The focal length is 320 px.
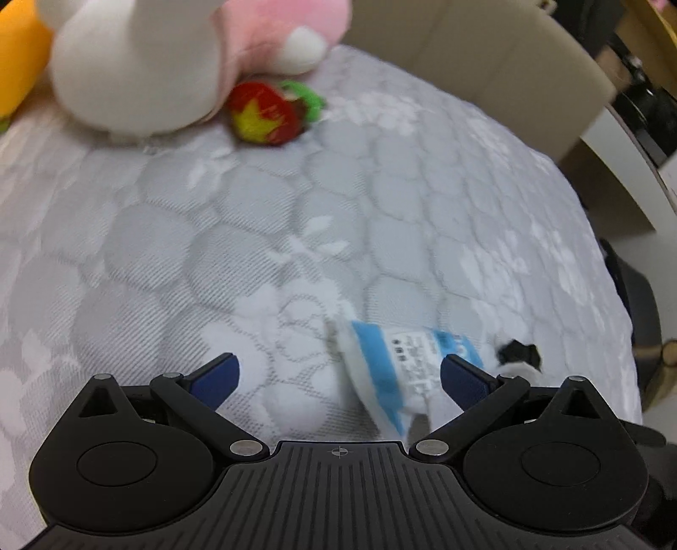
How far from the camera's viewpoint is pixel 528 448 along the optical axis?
0.179 ft

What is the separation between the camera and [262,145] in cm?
29.2

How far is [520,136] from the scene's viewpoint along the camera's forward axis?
68.5 centimetres

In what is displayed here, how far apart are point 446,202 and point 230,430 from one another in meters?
0.359

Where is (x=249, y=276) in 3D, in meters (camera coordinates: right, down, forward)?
(-0.064, -0.003, 0.222)

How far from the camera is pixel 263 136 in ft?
0.890

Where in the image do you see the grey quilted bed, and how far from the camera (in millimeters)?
(254, 220), 246 millimeters

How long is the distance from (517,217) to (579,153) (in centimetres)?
145.9

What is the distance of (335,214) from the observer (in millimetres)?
283

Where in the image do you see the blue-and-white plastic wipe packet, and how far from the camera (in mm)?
(398,364), 185 mm

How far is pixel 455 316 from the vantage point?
279 millimetres

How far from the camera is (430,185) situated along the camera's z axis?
36.9cm

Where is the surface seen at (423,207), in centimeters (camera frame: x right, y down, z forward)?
(9.3, -8.2, 33.9)

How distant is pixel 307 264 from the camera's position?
0.806 ft

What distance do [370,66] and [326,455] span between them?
64.2cm

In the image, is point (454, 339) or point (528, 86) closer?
point (454, 339)

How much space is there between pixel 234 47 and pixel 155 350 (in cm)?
24.3

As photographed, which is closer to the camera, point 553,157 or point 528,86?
point 528,86
